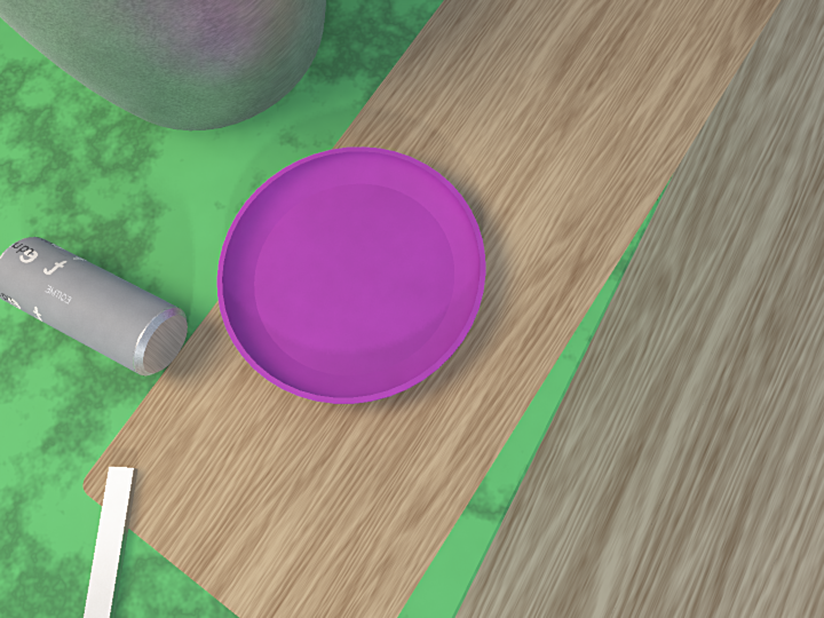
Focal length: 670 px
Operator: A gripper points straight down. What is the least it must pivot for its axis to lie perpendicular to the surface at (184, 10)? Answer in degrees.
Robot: 88 deg.
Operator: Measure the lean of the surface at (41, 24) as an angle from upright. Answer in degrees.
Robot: 2 deg.
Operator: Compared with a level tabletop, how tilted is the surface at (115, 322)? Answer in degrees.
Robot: 6 deg.
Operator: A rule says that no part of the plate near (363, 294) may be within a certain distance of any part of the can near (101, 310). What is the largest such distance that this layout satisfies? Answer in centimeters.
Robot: 2.5 cm.
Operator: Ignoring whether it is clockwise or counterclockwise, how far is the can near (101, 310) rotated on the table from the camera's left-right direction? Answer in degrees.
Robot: 27 deg.
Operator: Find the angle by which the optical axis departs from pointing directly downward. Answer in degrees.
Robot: 17 deg.
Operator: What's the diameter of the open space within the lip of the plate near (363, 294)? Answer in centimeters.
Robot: 18.8 cm.
